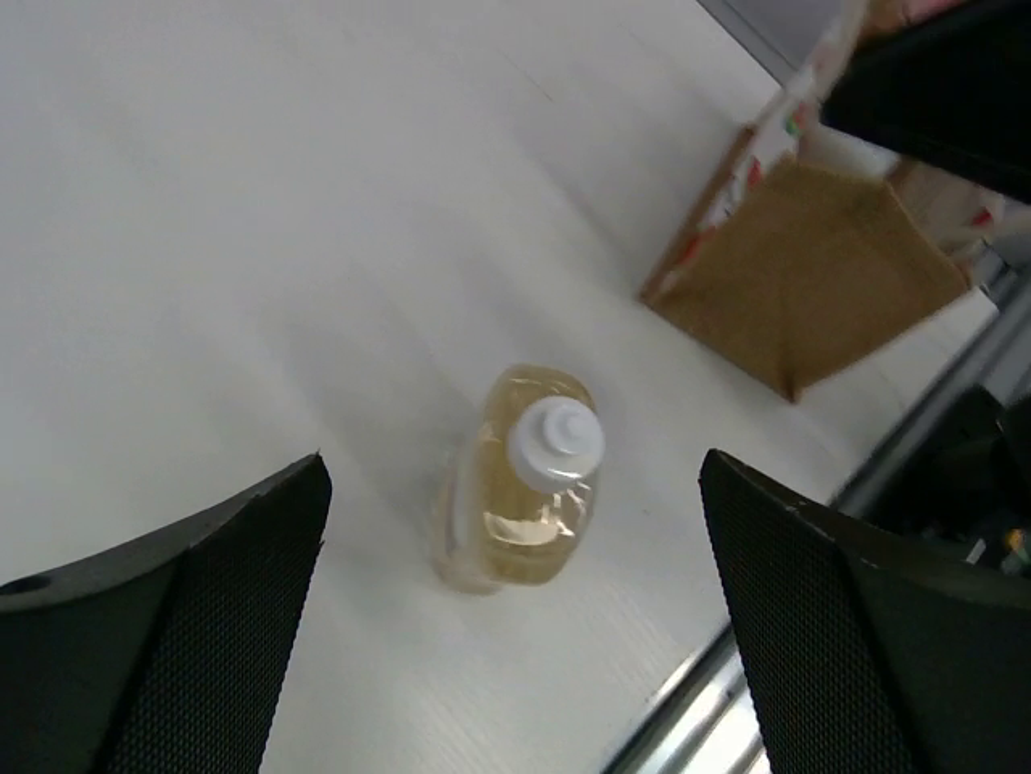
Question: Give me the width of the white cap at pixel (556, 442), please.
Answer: 33 mm

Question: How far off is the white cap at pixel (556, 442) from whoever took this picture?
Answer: 205 mm

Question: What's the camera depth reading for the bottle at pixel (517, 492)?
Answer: 225 mm

